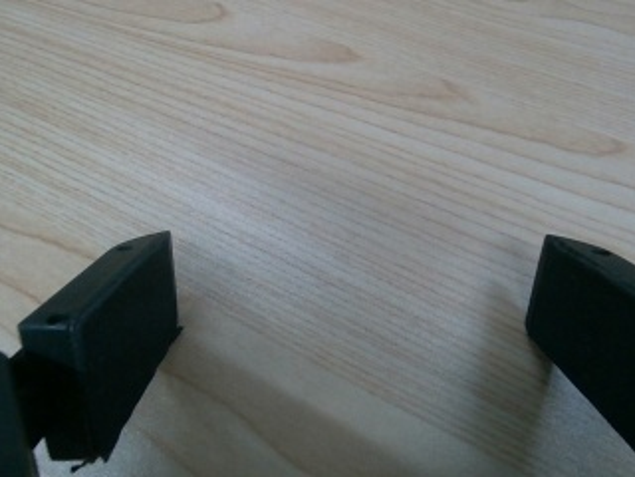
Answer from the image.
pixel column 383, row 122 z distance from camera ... 13cm.
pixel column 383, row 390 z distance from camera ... 9cm.
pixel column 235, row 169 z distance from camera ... 12cm.
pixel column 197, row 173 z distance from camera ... 12cm.
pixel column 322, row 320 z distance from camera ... 10cm.
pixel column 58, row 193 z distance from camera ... 11cm.
